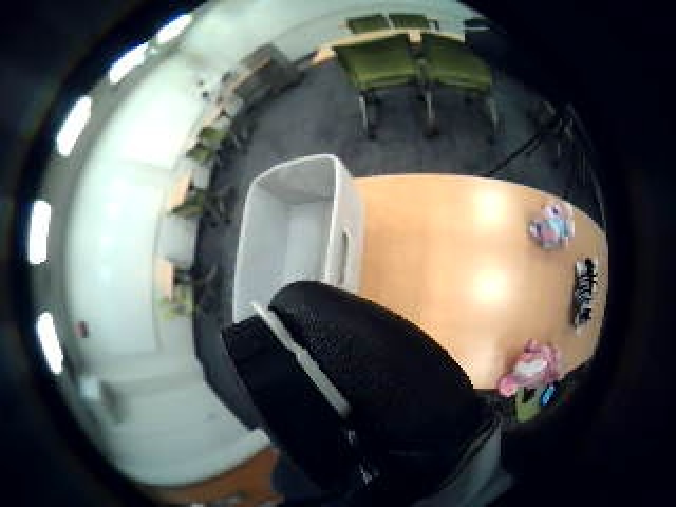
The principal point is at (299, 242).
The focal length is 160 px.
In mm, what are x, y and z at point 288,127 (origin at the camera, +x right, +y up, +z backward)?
(-147, 1406, -1738)

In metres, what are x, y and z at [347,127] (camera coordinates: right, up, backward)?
(0.427, 1.047, -1.262)

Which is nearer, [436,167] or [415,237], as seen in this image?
[415,237]

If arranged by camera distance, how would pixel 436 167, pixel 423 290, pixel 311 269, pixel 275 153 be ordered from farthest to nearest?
pixel 275 153 > pixel 436 167 > pixel 311 269 > pixel 423 290

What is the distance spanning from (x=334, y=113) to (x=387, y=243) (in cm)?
171.0

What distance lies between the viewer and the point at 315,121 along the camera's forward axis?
59.21 inches

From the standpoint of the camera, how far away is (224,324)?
1873 millimetres

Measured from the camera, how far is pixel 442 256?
0.254 meters

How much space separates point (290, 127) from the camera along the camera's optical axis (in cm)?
171.7

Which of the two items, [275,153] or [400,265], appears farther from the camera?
[275,153]

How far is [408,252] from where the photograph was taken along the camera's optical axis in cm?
29.5

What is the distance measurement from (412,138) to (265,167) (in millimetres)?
1534

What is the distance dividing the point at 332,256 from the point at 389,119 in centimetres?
149.3

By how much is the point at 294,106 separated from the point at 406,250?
2.380m

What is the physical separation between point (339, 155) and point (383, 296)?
1292 mm

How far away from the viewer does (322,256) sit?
1.258 feet

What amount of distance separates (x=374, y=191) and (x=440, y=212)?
153mm

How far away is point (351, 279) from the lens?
0.984 feet

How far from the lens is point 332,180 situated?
32.0 cm

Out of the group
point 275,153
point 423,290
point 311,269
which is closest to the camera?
point 423,290

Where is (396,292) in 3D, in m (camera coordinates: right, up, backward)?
(0.195, -0.102, -0.296)

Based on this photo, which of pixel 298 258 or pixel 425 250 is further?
pixel 298 258

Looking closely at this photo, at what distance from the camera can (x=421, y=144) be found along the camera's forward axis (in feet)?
2.875
